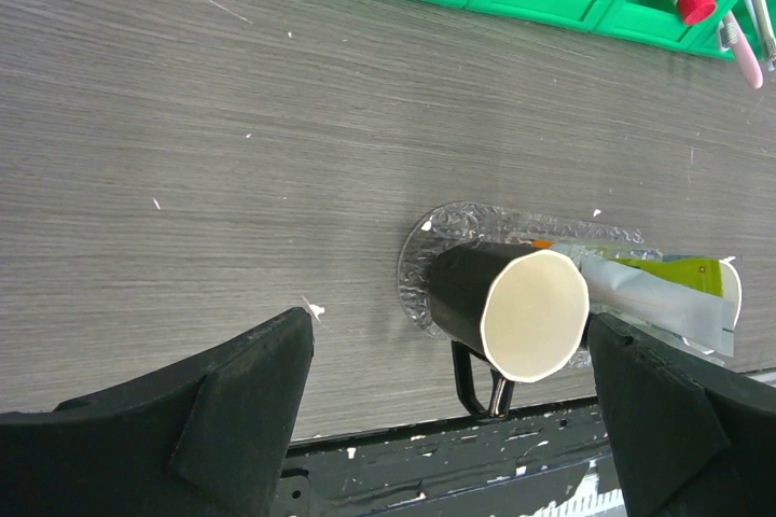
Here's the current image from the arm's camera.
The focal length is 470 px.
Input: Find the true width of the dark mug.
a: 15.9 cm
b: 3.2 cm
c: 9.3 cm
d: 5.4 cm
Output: c
